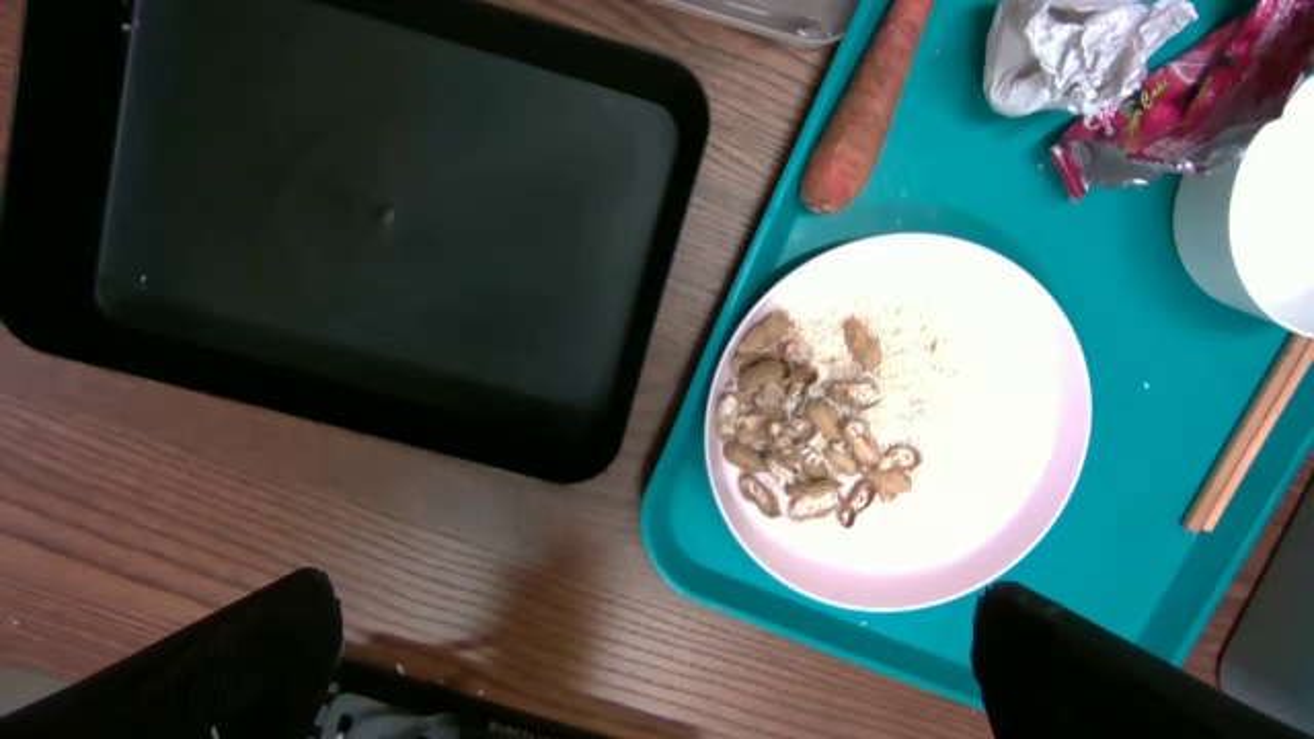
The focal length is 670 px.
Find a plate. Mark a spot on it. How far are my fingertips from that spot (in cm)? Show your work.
Where the fingertips would meet: pixel (651, 608), depth ≈ 9.5 cm
Plate: pixel (982, 378), depth ≈ 32.8 cm
Forward = object depth − fingertip depth = 32.8 − 9.5 = 23.3 cm
Right of the fingertips ≈ 16.1 cm
Down from the fingertips ≈ -3.1 cm
Total distance = √(forward² + right² + down²) = √(23.3² + 16.1² + (-3.1)²) = 28.5 cm
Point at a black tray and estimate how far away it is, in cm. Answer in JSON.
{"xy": [350, 191], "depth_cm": 30.6}
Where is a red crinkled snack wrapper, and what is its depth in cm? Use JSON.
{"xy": [1179, 130], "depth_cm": 28.9}
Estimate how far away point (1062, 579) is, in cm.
35.7
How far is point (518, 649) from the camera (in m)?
0.352
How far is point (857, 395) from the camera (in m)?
0.321
